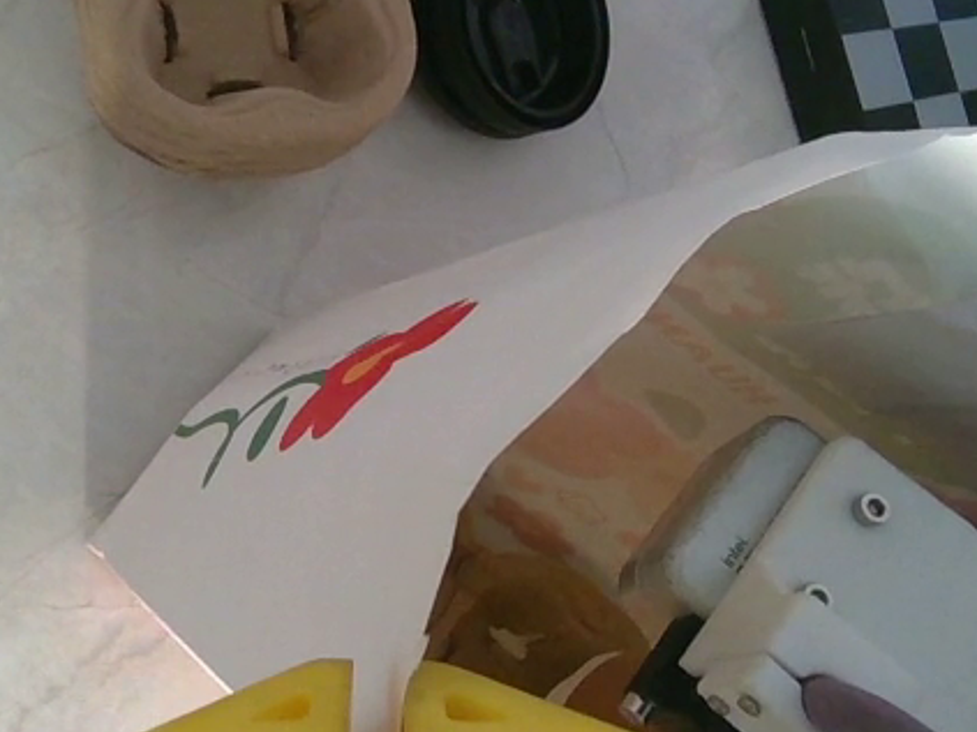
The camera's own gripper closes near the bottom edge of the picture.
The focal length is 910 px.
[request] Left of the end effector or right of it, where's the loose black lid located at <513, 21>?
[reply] right
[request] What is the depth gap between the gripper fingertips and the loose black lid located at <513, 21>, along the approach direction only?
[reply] about 35.1 centimetres
